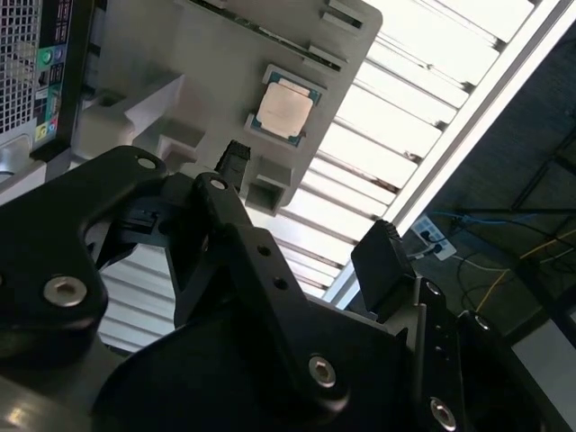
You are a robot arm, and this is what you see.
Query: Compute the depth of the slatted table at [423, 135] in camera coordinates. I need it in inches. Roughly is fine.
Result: Approx. 14 in
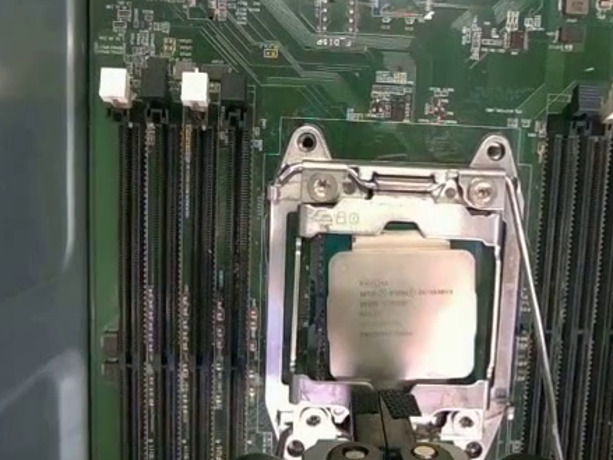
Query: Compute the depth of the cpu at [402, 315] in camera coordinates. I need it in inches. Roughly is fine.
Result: Approx. 6 in
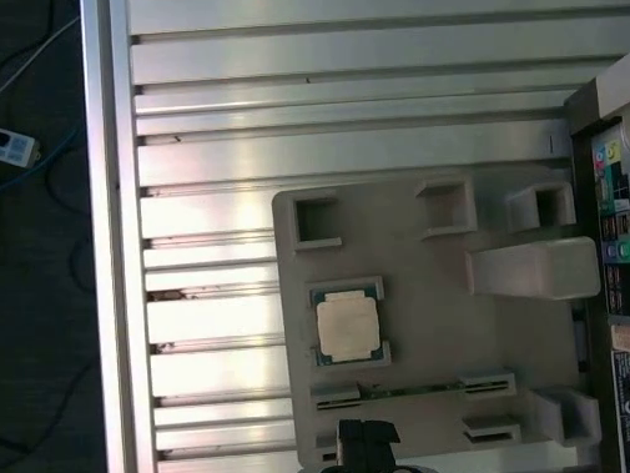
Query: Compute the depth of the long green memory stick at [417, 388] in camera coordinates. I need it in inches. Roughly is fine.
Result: Approx. 14 in
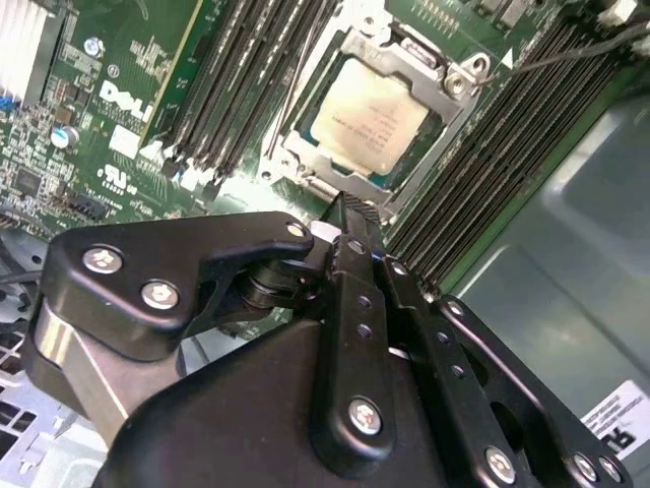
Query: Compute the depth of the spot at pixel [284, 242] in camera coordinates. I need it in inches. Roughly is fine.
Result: Approx. 4 in
